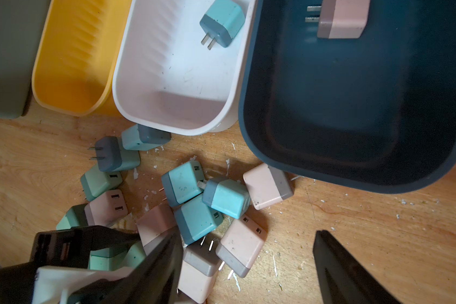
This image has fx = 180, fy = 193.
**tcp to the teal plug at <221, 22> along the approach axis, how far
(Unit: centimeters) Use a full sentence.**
The remaining forward travel before the fingers are even with the teal plug at <221, 22> is 20.2 centimeters.

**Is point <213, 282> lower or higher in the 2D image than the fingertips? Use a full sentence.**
Point <213, 282> is lower in the 2D image.

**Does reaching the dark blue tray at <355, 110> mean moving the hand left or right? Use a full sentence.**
The dark blue tray at <355, 110> is positioned to the gripper's right.

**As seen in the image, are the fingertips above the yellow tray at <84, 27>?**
No.

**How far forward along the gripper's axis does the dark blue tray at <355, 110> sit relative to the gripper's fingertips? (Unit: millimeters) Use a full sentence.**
To be level with the dark blue tray at <355, 110>, the gripper must still advance 129 millimeters.

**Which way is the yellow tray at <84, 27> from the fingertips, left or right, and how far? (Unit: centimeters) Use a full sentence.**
The lateral move that lines the hand up with the yellow tray at <84, 27> is 28.5 centimeters to the left.

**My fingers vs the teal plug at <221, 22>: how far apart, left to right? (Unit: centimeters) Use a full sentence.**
Lining my fingers up with the teal plug at <221, 22> takes a sideways move of 3.5 centimeters to the left.

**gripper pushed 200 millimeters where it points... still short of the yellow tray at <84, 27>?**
Yes

